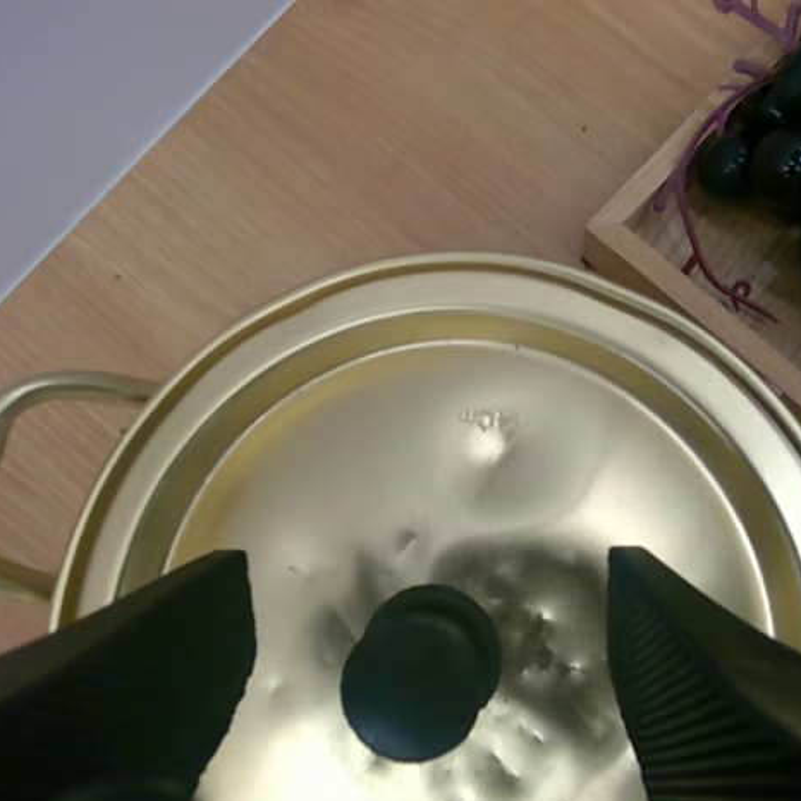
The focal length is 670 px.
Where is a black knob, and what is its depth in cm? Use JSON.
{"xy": [423, 672], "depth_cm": 11.1}
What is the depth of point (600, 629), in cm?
13.4
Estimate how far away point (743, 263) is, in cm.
20.7
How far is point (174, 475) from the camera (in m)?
0.149
